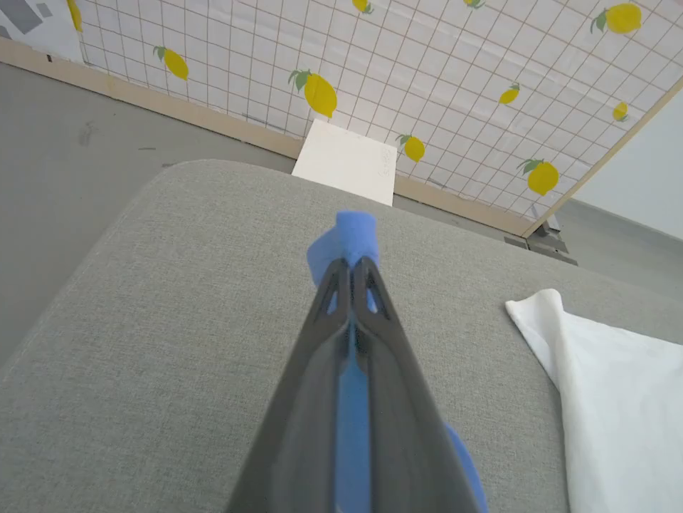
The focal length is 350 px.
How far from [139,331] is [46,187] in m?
0.682

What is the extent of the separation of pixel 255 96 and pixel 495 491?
0.860 meters

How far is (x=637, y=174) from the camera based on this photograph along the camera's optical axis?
0.992 metres

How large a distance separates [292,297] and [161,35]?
0.776 m

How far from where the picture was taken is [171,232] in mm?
315

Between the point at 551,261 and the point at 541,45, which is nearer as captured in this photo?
the point at 551,261

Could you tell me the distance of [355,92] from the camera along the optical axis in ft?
2.561

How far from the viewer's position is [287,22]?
2.252ft

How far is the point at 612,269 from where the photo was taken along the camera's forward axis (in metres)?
1.080

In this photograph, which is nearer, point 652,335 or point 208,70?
point 652,335

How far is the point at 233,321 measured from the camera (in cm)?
27.4

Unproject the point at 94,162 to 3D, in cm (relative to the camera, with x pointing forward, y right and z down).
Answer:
(77.7, -56.2, -21.4)

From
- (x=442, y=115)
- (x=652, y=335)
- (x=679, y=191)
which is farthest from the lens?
(x=679, y=191)

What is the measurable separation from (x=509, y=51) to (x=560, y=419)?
2.220 feet

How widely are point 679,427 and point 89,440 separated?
48.8 cm

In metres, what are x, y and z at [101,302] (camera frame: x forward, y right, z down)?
(0.264, -0.183, 0.035)

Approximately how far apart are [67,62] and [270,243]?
3.021ft

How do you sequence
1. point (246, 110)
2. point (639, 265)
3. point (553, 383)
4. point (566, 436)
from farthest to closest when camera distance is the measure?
1. point (639, 265)
2. point (246, 110)
3. point (553, 383)
4. point (566, 436)

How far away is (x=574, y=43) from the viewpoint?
2.082 feet

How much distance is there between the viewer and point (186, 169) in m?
0.373

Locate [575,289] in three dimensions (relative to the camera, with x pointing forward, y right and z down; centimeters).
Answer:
(40.5, 27.4, 3.9)

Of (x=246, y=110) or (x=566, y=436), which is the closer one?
(x=566, y=436)

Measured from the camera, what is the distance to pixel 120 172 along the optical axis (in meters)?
0.776
